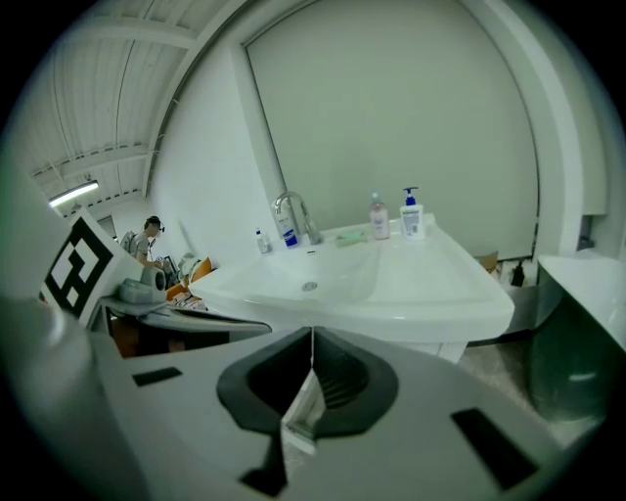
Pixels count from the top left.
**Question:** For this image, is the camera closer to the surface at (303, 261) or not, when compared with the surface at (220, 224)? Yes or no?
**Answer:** yes

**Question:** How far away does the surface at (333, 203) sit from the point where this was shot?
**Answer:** It's roughly 83.2 centimeters from the lens.

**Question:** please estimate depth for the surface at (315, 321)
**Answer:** It's roughly 23.0 centimeters from the lens.

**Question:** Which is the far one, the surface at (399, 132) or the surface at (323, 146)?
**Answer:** Probably the surface at (323, 146).

